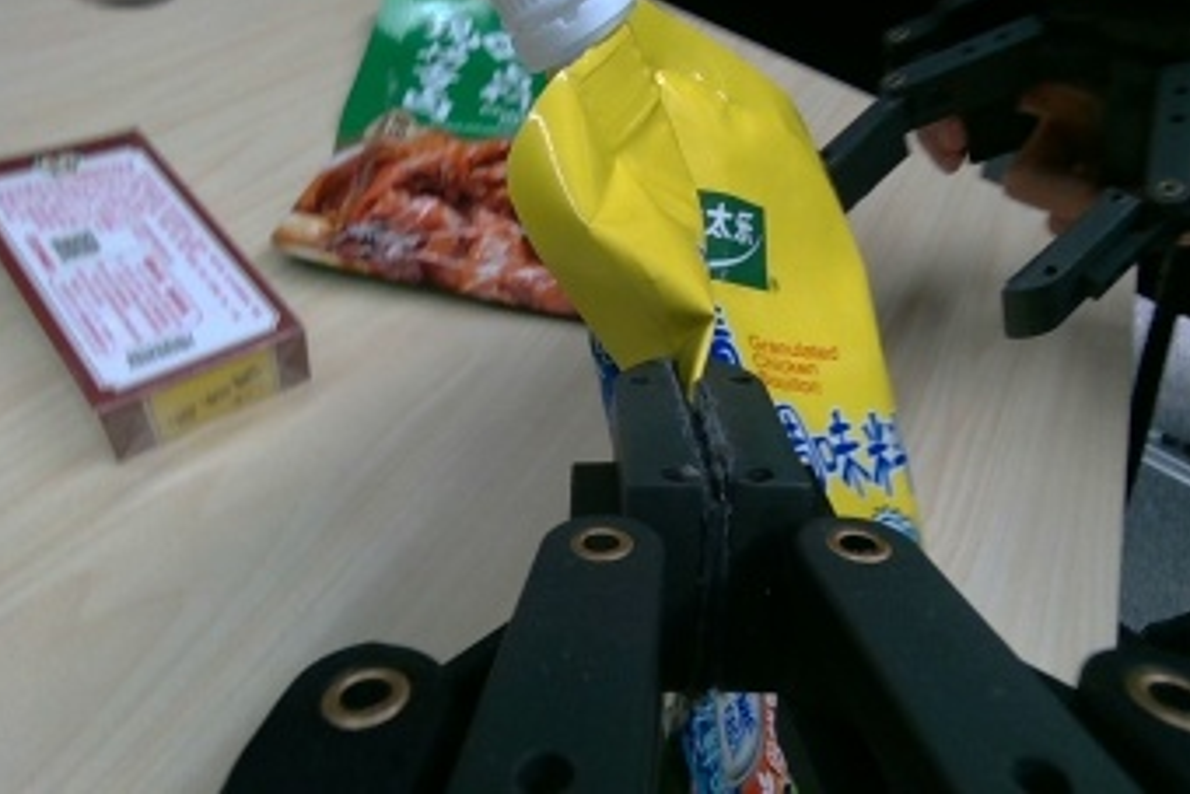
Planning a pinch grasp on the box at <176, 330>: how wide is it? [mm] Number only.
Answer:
59
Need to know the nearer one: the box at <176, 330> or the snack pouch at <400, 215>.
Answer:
box
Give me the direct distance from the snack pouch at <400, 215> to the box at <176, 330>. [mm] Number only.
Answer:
98
